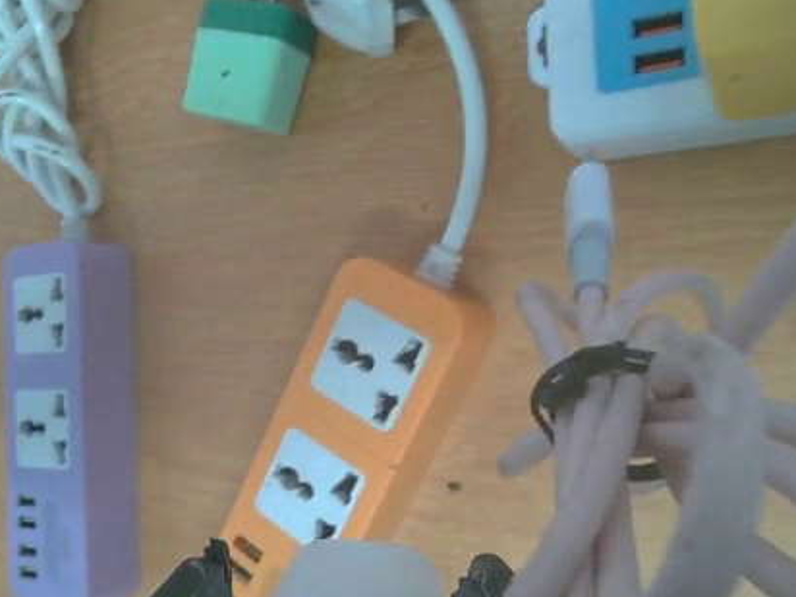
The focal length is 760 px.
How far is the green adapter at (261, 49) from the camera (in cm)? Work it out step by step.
True size ≈ 4.5 cm
Edge pixels: (195, 33), (309, 62)
Apparent size = √((309 - 195)² + (62 - 33)²) = 118 px
Depth = focal length × true size / apparent size = 760 × 4.5 / 118 = 29.0 cm
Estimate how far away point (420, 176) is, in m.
0.272
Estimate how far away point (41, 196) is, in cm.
37.3
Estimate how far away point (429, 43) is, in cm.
27.1
